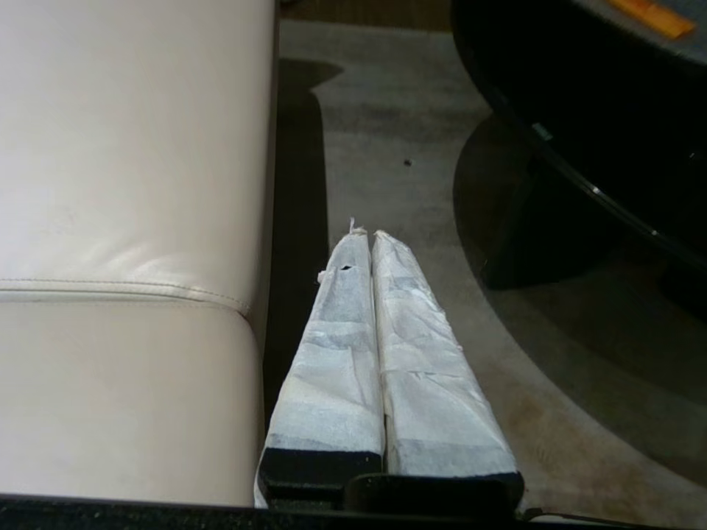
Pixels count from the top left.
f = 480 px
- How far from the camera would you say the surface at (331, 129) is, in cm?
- About 113.6cm
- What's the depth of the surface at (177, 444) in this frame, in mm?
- About 274mm
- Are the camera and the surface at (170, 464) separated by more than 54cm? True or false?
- False
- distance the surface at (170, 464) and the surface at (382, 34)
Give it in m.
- About 1.409m
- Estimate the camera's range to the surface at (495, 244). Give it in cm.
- About 83.8cm
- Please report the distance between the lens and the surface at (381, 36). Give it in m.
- About 1.411m
